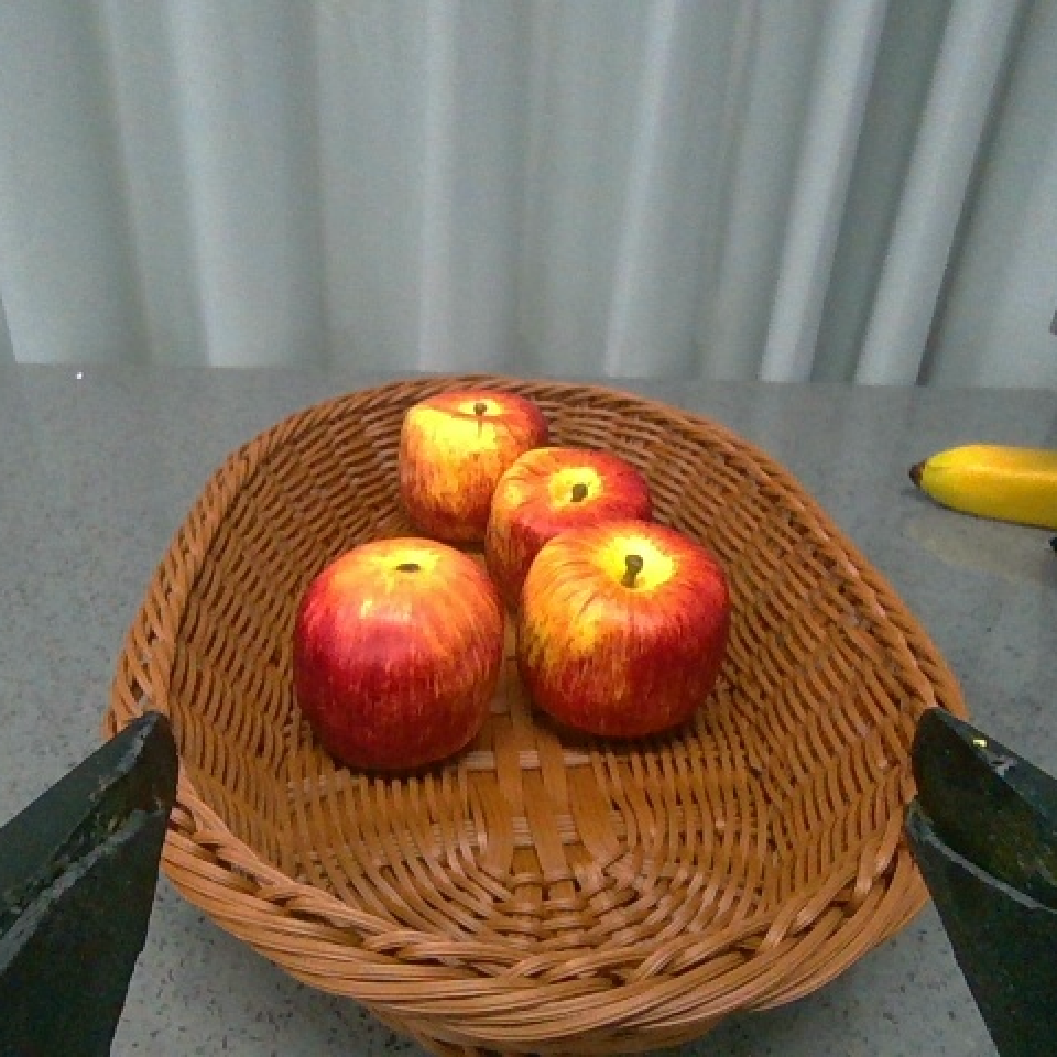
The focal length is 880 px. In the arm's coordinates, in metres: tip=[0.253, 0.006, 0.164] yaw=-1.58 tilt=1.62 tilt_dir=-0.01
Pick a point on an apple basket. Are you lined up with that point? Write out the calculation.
Apple basket: at (538, 972)
Spot straight below the gripper: below the picture
Offset right in the picture ≈ 0.009 m
Offset up in the picture ≈ 0.029 m
Picture right, in the arm's axes = (cos(yaw), sin(yaw)) = (cos(-1.58), sin(-1.58)) = (-0.009, -1.000)
Picture up, in the arm's axes = (-sin(yaw), cos(yaw)) = (1.000, -0.009)
Move = offset right · picture right + offset up · picture up = 0.009 · (-0.009, -1.000) + 0.029 · (1.000, -0.009) = (0.029, -0.009) m
New position = tip + move = (0.253, 0.006) + (0.029, -0.009) = (0.282, -0.003) m
Length of the move = √(0.029² + (-0.009)²) = 0.030 m
Lined up (within 0.02 m)? 0.030 ≥ 0.02, so no
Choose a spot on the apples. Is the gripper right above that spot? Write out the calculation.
Apples: at (622, 626)
Spot straight below the gripper: below the picture
Offset right in the picture ≈ 0.045 m
Offset up in the picture ≈ 0.145 m
Picture right, in the arm's axes = (cos(yaw), sin(yaw)) = (cos(-1.58), sin(-1.58)) = (-0.009, -1.000)
Picture up, in the arm's axes = (-sin(yaw), cos(yaw)) = (1.000, -0.009)
Move = offset right · picture right + offset up · picture up = 0.045 · (-0.009, -1.000) + 0.145 · (1.000, -0.009) = (0.145, -0.046) m
New position = tip + move = (0.253, 0.006) + (0.145, -0.046) = (0.398, -0.040) m
Length of the move = √(0.145² + (-0.046)²) = 0.152 m
Lined up (within 0.02 m)? 0.152 ≥ 0.02, so no
